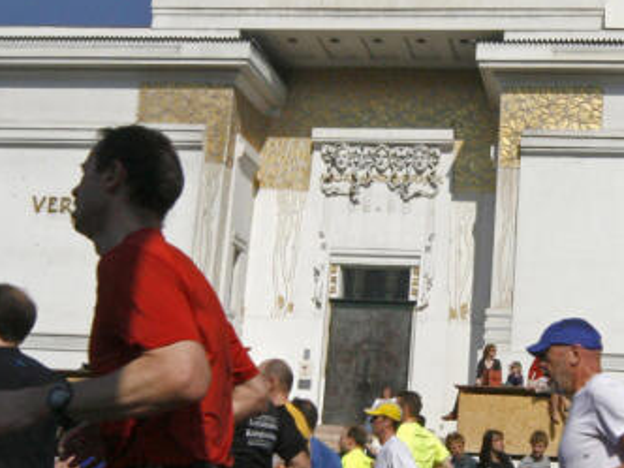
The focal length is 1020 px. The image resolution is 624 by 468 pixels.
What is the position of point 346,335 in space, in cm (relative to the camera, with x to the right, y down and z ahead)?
(79, 225, 2270)

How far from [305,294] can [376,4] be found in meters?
6.51

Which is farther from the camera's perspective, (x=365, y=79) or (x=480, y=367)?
(x=365, y=79)

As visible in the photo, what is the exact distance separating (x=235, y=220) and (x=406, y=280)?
3949mm

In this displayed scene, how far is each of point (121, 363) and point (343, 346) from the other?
20165 mm

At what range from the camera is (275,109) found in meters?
24.7

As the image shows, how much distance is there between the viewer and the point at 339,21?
22.5 m

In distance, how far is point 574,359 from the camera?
4.16m

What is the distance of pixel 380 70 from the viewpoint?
79.8 ft

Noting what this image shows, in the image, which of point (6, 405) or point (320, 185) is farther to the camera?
point (320, 185)

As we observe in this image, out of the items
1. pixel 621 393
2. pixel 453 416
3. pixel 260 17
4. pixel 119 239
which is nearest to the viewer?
pixel 119 239

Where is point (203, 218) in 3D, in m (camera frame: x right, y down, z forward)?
(-2.16, -0.28, 22.07)

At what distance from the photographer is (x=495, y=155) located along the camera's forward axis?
22.4m

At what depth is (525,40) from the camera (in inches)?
824

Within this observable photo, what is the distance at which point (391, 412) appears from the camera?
8295 millimetres

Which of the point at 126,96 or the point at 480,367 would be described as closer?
the point at 480,367

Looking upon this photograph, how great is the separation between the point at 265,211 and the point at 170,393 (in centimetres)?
2184

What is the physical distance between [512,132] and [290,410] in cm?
1563

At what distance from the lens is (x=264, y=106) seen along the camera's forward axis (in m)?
24.3

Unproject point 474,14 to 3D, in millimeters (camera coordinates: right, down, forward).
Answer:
(3455, -4648, 21702)

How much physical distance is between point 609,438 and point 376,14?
19200mm

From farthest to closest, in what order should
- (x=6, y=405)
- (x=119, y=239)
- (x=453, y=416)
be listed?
1. (x=453, y=416)
2. (x=119, y=239)
3. (x=6, y=405)

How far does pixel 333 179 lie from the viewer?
24.0 meters
